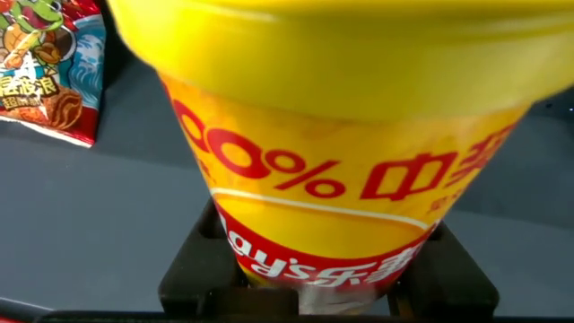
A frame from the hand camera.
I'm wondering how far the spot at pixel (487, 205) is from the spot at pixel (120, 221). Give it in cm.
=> 31.8
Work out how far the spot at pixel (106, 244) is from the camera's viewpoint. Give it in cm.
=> 23.0
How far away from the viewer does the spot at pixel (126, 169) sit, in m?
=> 0.275
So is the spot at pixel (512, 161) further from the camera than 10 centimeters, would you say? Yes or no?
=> Yes.
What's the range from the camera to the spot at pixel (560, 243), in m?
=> 0.241
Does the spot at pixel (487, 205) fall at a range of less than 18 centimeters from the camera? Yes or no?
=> No.
